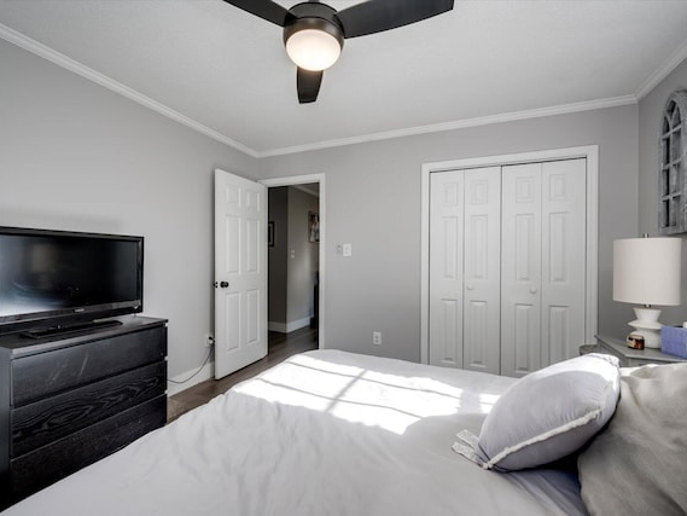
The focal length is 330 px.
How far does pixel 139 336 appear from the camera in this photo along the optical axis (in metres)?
2.01

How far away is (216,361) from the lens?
3126mm

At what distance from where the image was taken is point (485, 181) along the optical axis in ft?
9.98

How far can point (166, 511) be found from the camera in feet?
2.44

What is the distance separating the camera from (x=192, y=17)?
1.69 meters

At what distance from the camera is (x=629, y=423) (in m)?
0.79

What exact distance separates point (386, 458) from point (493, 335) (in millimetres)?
2395

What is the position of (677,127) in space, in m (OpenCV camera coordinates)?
(2.04, -0.80, 2.09)

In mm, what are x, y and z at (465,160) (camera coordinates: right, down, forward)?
(1100, -889, 3048)

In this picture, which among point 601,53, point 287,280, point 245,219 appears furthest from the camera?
point 287,280

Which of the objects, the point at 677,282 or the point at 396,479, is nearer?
the point at 396,479

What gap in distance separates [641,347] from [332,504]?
6.78ft

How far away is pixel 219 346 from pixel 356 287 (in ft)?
4.82

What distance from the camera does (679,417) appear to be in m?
0.70

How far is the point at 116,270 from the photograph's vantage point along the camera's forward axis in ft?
6.94

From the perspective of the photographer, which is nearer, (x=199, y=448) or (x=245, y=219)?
(x=199, y=448)

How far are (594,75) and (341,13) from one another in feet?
6.46

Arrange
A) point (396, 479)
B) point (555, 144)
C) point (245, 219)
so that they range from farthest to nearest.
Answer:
point (245, 219), point (555, 144), point (396, 479)

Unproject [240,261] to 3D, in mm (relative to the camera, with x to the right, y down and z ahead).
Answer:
(-1091, 37, 3466)

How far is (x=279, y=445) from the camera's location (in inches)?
39.9

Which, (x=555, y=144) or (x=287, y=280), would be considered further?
(x=287, y=280)

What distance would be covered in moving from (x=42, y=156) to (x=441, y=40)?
8.07 feet

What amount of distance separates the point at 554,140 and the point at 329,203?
2.08m
